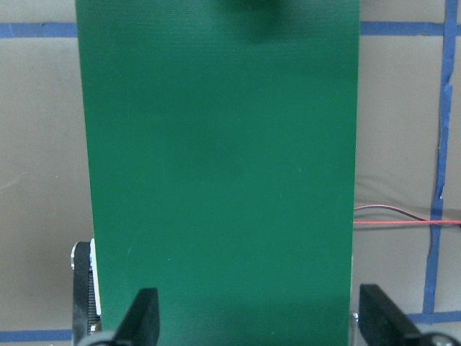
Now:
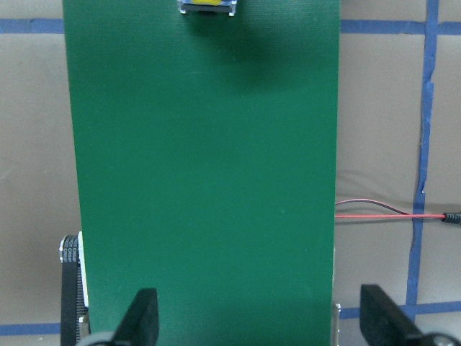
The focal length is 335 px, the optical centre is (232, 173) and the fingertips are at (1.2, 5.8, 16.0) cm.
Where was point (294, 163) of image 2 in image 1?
[312, 168]
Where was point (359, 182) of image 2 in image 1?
[375, 187]
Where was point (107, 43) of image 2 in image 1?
[120, 49]
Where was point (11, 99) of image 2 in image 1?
[23, 103]
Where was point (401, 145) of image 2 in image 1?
[418, 150]
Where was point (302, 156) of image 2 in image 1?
[320, 161]
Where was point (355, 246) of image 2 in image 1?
[371, 253]
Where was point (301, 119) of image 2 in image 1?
[319, 124]
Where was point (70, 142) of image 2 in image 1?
[83, 147]
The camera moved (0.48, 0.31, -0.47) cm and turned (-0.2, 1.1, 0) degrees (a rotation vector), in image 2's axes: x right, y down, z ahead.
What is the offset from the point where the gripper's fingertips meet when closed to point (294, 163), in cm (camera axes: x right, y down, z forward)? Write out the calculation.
Same point in image 1: (312, 168)
Lens distortion: small, but the shift is too small to rely on once the turn is undone
Depth by eye: about 19.3 cm
Right of the camera = (x - centre x) * depth / focal length = (294 - 232) * 19.3 / 335 = 3.6 cm
Down from the camera = (y - centre y) * depth / focal length = (163 - 173) * 19.3 / 335 = -0.6 cm
Offset = (right, down, depth) - fingertips = (3.6, -0.6, 19.3) - (1.2, 5.8, 16.0) = (2.4, -6.4, 3.3) cm
Would closing now pinch that exact spot? no
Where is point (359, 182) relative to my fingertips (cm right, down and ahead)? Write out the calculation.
Same point in image 1: (375, 187)
Lens distortion: small
Corrected for the turn = (375, 187) rotated by (0.2, -1.1, 0) degrees = (367, 186)
Shift in x = 367 - 359 = 8 px, too small to triangulate
Depth by eye: about 27.4 cm
Right of the camera = (x - centre x) * depth / focal length = (359 - 232) * 27.4 / 335 = 10.4 cm
Down from the camera = (y - centre y) * depth / focal length = (182 - 173) * 27.4 / 335 = 0.7 cm
Offset = (right, down, depth) - fingertips = (10.4, 0.7, 27.4) - (1.2, 5.8, 16.0) = (9.2, -5.1, 11.4) cm
Would closing now pinch that exact spot? no
